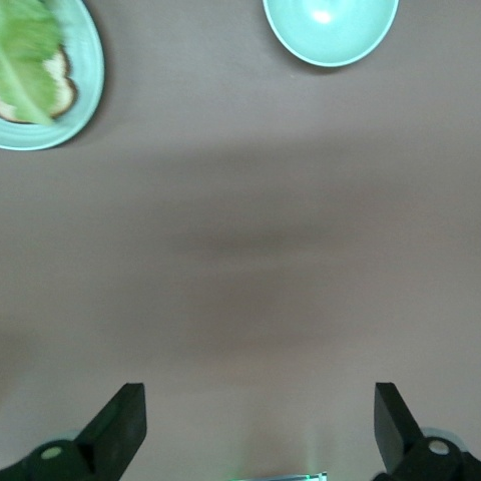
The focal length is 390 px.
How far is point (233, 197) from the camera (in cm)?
49.5
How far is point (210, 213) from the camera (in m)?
0.500
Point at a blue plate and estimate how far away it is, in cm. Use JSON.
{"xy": [326, 32], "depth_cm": 42.1}
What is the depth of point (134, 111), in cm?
44.8
